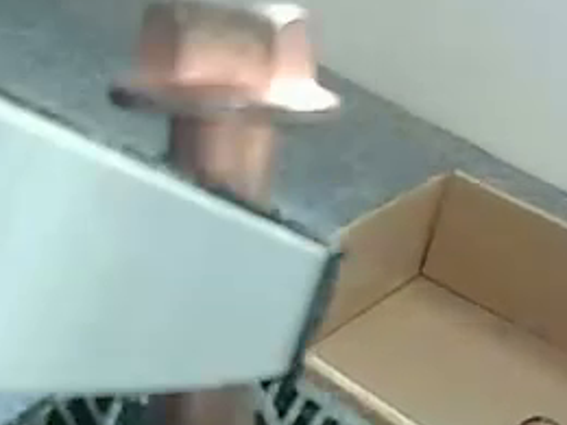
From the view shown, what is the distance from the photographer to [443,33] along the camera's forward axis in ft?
1.788

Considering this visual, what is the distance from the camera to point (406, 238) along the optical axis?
1.264ft

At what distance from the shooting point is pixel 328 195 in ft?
1.529

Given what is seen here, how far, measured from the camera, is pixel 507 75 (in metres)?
0.524

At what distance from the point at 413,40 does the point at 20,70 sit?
0.720ft

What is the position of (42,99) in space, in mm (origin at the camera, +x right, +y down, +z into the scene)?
(-124, -58, 501)

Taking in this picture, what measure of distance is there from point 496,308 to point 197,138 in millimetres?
334

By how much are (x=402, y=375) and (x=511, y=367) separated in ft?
0.147

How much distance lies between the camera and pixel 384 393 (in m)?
0.343

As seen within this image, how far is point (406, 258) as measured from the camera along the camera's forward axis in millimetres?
394

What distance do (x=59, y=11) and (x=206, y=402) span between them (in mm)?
559

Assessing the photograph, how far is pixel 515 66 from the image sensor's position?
1.706ft

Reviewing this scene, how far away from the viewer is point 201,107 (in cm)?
7.3

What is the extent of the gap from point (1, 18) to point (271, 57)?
1.816 ft

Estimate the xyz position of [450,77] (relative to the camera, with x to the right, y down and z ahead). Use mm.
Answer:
(93, -76, 548)

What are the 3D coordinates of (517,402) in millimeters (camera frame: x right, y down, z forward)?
(83, 67, 352)

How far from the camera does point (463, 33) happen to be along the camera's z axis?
1.759ft
